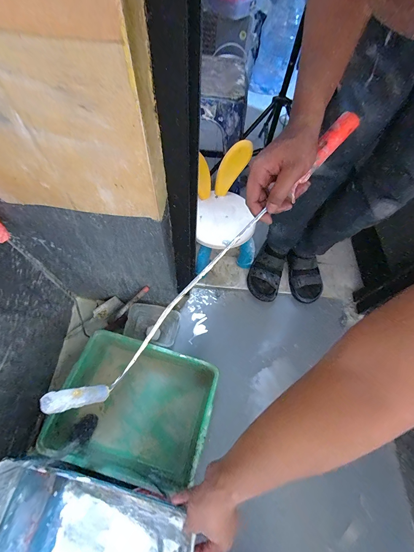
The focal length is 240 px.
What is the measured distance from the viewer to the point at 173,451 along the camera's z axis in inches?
26.24

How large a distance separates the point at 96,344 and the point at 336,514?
0.80m

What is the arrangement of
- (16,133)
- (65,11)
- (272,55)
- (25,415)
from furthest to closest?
(272,55) > (25,415) > (16,133) > (65,11)

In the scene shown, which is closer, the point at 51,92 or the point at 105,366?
the point at 51,92

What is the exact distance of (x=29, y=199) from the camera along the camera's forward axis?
42.4 cm

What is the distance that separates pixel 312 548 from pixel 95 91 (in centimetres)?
104.2

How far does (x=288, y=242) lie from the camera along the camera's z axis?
87.4 centimetres

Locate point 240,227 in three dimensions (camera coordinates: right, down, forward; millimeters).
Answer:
(107, -152, 762)

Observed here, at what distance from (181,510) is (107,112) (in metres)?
0.60

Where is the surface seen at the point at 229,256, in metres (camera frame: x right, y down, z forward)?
(0.090, -0.078, 0.969)

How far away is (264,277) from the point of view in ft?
2.88

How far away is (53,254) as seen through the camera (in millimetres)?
591

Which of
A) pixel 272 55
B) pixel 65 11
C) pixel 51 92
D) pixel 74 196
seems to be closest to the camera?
pixel 65 11

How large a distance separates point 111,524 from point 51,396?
0.944 ft

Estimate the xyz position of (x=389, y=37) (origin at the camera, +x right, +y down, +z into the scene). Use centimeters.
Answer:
(28.7, -37.6, 38.2)

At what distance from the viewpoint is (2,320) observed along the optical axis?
53.8 cm

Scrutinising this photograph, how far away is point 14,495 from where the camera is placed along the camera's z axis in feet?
1.52

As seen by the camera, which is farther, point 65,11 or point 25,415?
point 25,415

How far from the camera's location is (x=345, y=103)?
45.1cm

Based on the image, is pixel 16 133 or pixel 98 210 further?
pixel 98 210

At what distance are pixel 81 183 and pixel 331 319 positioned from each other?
2.905ft

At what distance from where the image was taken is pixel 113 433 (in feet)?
2.25

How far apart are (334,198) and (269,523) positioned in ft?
3.10
